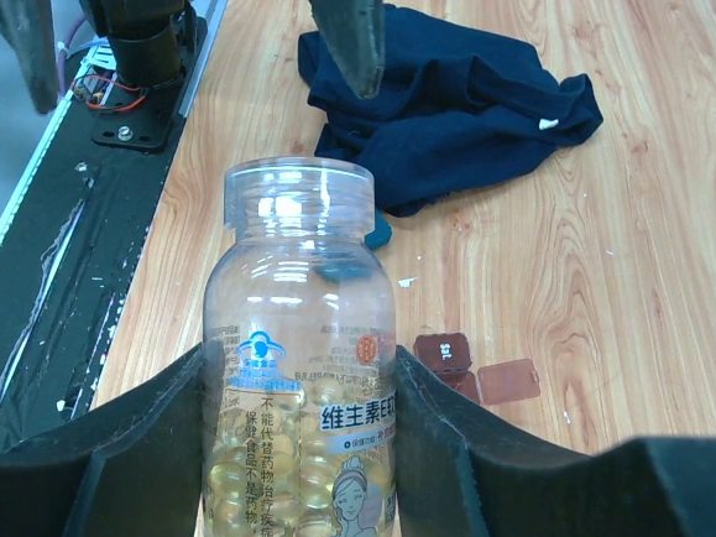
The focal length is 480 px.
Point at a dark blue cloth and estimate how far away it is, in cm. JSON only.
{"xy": [448, 126], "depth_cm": 40.3}
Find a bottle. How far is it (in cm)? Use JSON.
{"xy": [299, 306], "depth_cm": 10.3}
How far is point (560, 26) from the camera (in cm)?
57.7
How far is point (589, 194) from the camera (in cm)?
45.9
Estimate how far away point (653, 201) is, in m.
0.459
